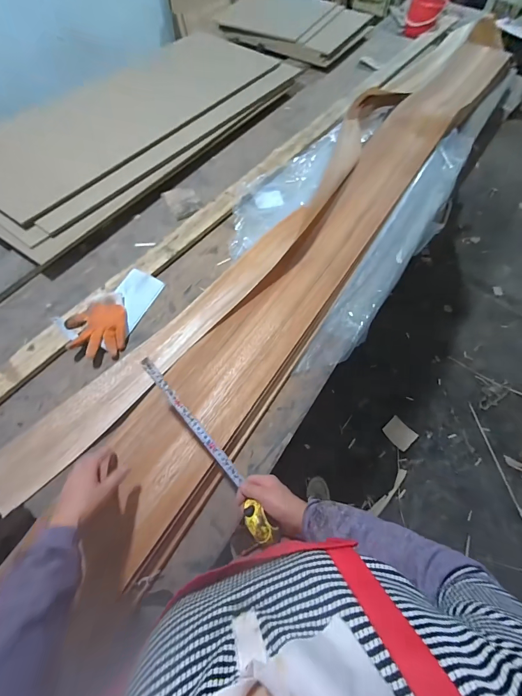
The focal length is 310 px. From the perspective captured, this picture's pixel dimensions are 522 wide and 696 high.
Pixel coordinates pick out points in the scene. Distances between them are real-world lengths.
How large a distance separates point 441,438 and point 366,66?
1874 mm

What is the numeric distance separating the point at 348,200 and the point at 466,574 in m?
0.99

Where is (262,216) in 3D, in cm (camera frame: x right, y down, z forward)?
(0.6, -41.0, 97.4)

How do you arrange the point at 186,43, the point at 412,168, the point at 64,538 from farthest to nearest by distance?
the point at 186,43, the point at 412,168, the point at 64,538

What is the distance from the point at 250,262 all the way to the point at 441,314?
1512mm

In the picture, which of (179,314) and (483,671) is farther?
(179,314)

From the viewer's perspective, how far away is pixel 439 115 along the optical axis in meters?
1.18

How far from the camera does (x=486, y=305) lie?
1.95m

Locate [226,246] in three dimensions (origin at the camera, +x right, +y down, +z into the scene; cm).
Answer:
(-10.5, -30.7, 95.1)

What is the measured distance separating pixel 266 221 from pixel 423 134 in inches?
29.39

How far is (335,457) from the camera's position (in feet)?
4.98

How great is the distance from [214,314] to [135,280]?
0.835 feet

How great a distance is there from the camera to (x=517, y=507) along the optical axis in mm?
1451

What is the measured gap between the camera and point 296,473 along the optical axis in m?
1.45

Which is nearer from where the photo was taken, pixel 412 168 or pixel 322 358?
pixel 322 358

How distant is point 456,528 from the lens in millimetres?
1404

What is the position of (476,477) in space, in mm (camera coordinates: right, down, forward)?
(1035, 623, 1505)

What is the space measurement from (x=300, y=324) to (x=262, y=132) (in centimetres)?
89.3

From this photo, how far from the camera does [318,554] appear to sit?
0.29m

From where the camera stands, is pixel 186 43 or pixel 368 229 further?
pixel 186 43

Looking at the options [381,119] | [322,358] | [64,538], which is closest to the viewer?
[64,538]

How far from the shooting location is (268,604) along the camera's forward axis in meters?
0.27

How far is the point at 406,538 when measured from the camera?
1.367ft
